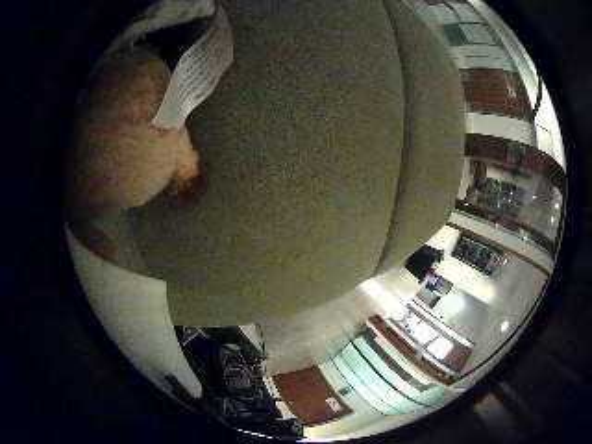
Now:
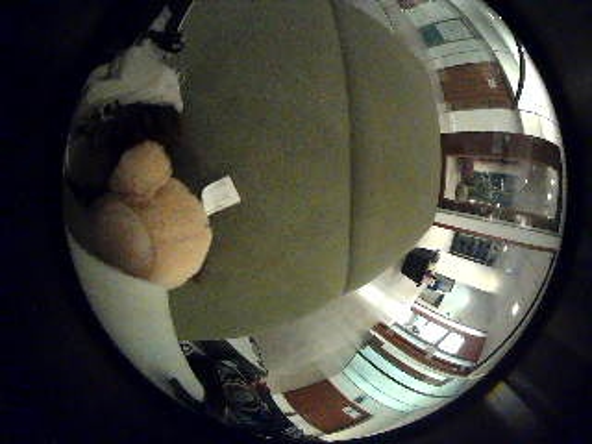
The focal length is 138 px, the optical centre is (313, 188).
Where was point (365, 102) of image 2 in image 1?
[417, 89]
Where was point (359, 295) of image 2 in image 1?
[362, 285]
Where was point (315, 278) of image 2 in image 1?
[354, 263]
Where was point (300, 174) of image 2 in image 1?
[365, 148]
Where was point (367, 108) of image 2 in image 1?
[418, 95]
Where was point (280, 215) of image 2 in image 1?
[341, 190]
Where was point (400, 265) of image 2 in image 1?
[406, 260]
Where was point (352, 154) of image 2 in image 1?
[406, 137]
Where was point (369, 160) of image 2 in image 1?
[417, 146]
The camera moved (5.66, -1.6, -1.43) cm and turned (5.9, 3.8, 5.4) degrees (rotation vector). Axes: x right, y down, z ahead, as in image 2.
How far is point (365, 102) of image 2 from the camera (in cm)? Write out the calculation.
Same point in image 1: (417, 89)
Lens distortion: too large to triangulate
Depth ~ 19.7 cm
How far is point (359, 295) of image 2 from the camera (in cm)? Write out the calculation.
Same point in image 1: (362, 285)
Lens distortion: too large to triangulate
Depth ~ 102.9 cm
